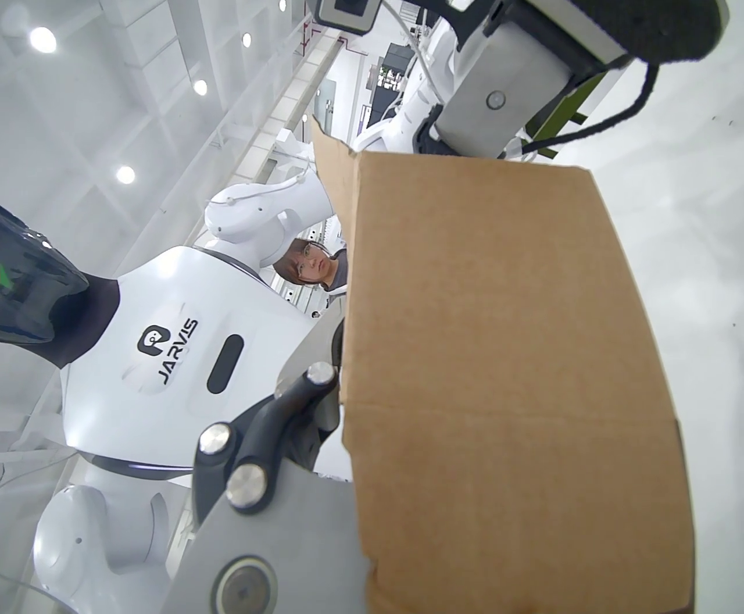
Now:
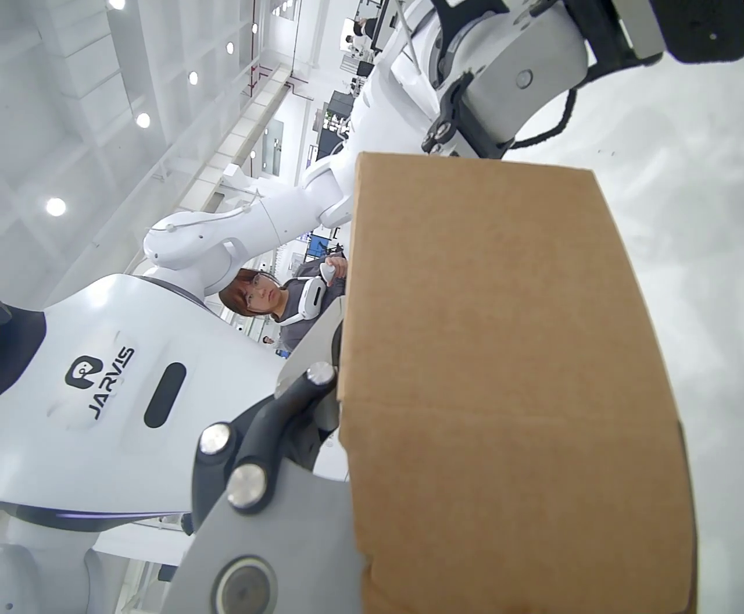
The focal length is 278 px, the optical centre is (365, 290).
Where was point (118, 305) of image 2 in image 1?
[183, 277]
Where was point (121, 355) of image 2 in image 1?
[186, 326]
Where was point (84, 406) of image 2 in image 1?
[154, 371]
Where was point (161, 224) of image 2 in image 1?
[220, 196]
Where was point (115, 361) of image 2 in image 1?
[181, 332]
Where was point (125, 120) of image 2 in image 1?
[184, 88]
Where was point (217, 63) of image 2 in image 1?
[270, 22]
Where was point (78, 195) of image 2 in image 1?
[145, 164]
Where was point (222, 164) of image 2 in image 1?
[275, 130]
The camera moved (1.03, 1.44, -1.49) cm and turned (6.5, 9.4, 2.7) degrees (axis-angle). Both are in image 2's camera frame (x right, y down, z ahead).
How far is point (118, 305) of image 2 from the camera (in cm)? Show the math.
Same point in image 1: (183, 277)
Lens distortion: too large to triangulate
Estimated depth ≈ 31.6 cm
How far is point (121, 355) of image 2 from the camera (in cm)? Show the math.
Same point in image 1: (186, 326)
Lens distortion: too large to triangulate
Estimated depth ≈ 27.3 cm
